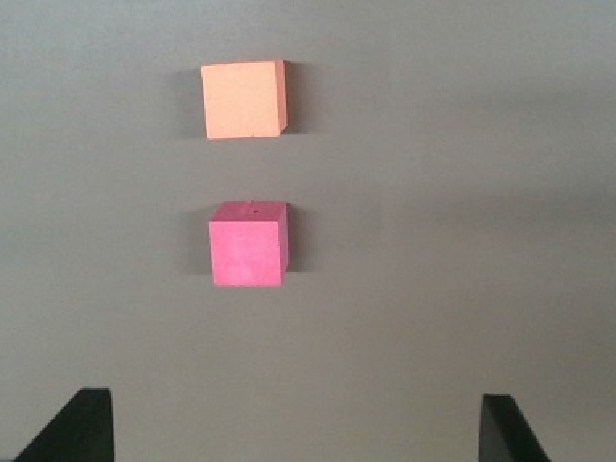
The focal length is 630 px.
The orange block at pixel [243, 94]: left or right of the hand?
Easy: left.
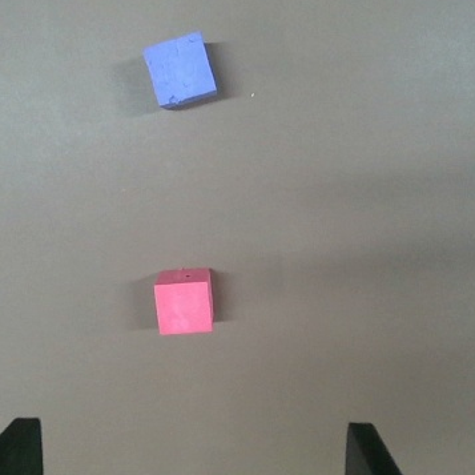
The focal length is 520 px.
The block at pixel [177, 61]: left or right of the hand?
Easy: left.
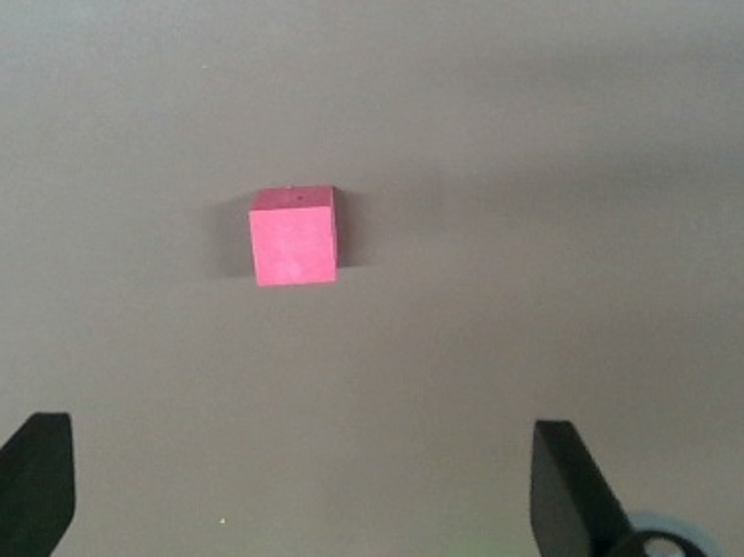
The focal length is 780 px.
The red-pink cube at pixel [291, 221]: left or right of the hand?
Easy: left.
